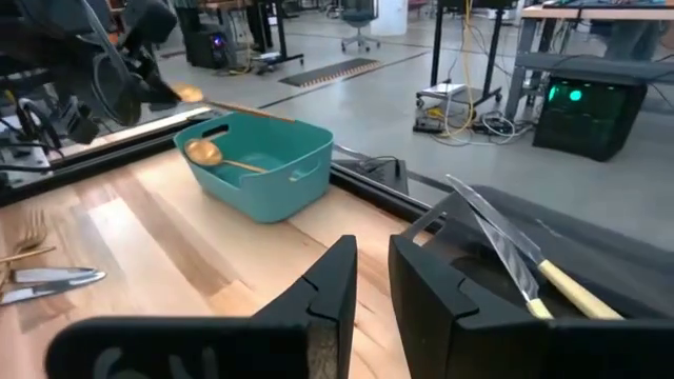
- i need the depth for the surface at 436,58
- 321.1 centimetres from the camera.
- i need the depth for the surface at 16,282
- 35.8 centimetres from the camera.
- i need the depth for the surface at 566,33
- 247.2 centimetres from the camera.
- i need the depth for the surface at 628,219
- 172.4 centimetres from the camera.
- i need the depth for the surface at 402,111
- 318.9 centimetres from the camera.
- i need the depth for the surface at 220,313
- 31.4 centimetres from the camera.
